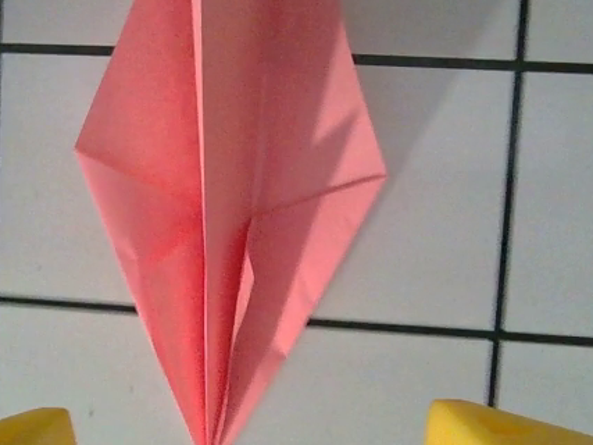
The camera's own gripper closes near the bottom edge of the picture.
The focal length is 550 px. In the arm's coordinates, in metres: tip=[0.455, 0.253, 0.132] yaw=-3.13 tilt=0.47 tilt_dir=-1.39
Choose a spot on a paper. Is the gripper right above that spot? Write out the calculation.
Paper: at (227, 149)
Spot straight below the gripper: (268, 324)
Offset right in the image ≈ -0.012 m
Offset up in the image ≈ 0.062 m
Image right, in the arm's axes = (cos(yaw), sin(yaw)) = (cos(-3.13), sin(-3.13)) = (-1.000, -0.012)
Image up, in the arm's axes = (-sin(yaw), cos(yaw)) = (0.012, -1.000)
Move = offset right × image right + offset up × image up = -0.012 × (-1.000, -0.012) + 0.062 × (0.012, -1.000) = (0.013, -0.062) m
Goal = tip + move = (0.455, 0.253) + (0.013, -0.062) = (0.468, 0.191) m
Length of the move = √(0.013² + (-0.062)²) = 0.063 m
Lined up (within 0.02 m)? 0.063 ≥ 0.02, so no
